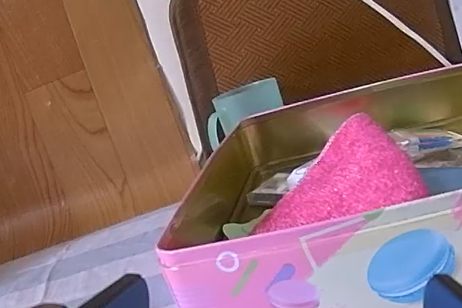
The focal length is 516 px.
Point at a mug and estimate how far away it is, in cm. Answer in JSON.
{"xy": [250, 106], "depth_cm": 55.0}
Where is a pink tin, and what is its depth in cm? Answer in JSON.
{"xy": [407, 263], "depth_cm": 27.0}
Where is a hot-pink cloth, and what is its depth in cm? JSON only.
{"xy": [351, 183], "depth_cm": 34.8}
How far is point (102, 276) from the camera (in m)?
0.477
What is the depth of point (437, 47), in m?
0.616
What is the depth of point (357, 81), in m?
0.606
